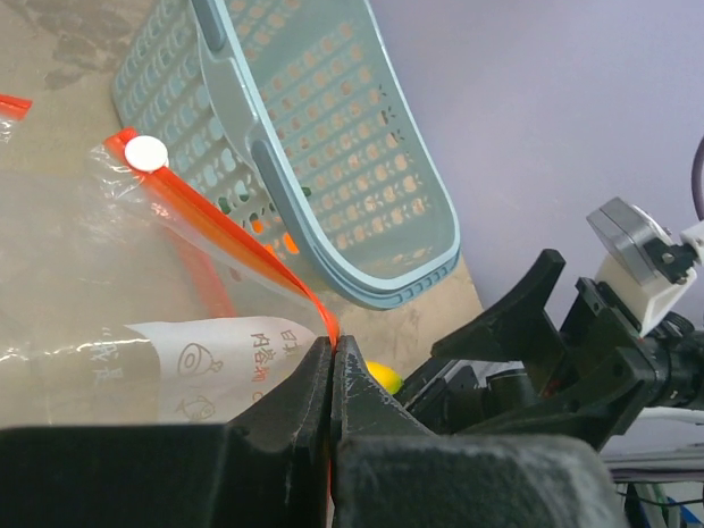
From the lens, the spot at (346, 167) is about 0.437 m away.
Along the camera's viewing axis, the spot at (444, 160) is 0.807 m out.
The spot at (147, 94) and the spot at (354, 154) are 0.186 m apart.
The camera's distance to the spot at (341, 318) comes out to 0.496 m.
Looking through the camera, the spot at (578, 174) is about 0.687 m away.
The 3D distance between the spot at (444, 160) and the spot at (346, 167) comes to 0.420 m.
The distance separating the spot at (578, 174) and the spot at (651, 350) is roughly 0.522 m.
